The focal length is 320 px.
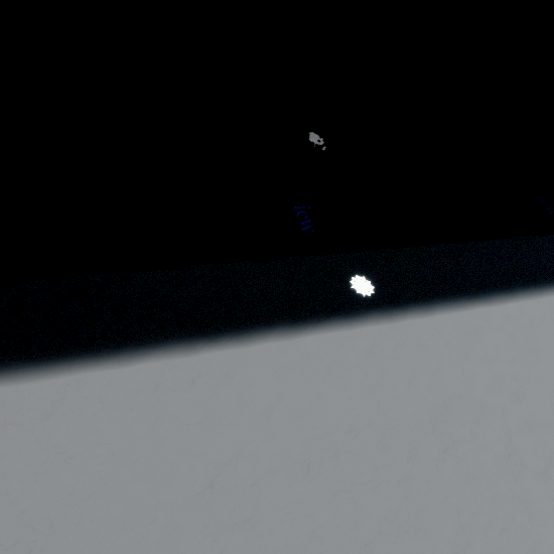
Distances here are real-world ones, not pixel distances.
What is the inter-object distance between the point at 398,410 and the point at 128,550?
4.76 ft

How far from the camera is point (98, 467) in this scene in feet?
4.85

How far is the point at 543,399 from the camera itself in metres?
1.98

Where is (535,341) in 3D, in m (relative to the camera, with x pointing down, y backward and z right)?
(0.48, -2.22, 1.87)

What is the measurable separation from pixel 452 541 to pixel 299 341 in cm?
124

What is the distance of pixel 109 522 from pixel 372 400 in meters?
1.38

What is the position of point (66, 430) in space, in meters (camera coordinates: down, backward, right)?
(0.73, -1.55, -0.98)

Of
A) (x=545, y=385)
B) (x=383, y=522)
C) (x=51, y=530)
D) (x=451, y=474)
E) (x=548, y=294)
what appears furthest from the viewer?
(x=548, y=294)

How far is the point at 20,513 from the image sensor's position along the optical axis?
136 centimetres

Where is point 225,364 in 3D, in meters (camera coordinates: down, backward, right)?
(0.49, -1.81, -0.28)

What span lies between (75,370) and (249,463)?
1003mm

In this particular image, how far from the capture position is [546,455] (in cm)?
179

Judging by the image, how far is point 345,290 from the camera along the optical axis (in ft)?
7.24

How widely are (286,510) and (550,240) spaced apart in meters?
3.16

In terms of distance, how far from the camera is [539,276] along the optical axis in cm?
257

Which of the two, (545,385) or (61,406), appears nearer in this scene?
(61,406)

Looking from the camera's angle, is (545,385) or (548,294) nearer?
(545,385)

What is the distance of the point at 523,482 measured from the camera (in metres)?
1.69

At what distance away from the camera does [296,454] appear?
1612 millimetres

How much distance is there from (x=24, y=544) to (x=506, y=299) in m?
3.11

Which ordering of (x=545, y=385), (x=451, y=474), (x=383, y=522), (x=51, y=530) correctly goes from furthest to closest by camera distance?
1. (x=545, y=385)
2. (x=451, y=474)
3. (x=383, y=522)
4. (x=51, y=530)

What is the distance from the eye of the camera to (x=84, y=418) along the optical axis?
5.16ft

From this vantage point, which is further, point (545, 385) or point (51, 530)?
point (545, 385)
